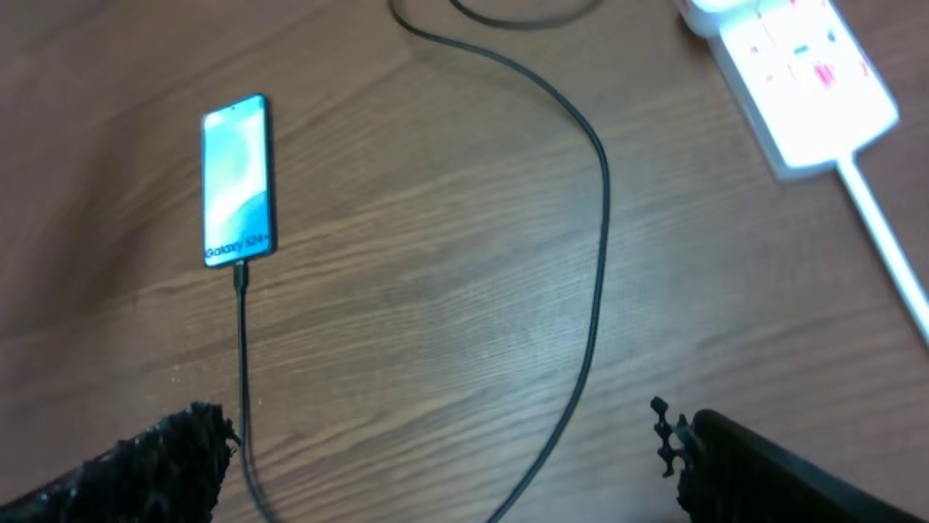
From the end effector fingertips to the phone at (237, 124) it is 43.6 centimetres.
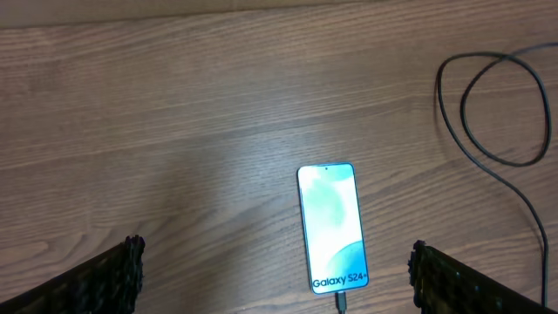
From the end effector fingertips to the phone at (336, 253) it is 28.1 centimetres.
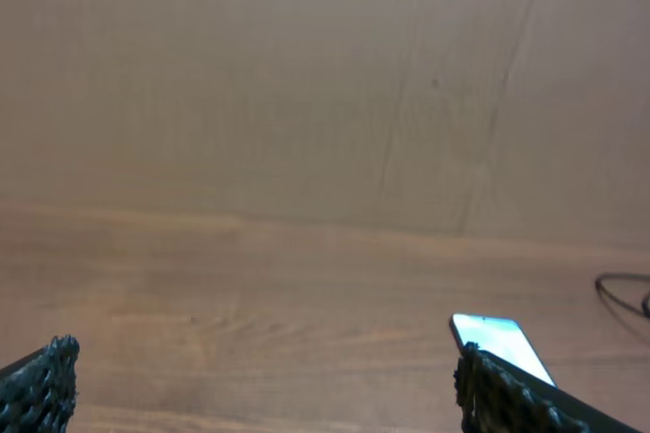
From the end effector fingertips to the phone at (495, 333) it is 43.1 centimetres.
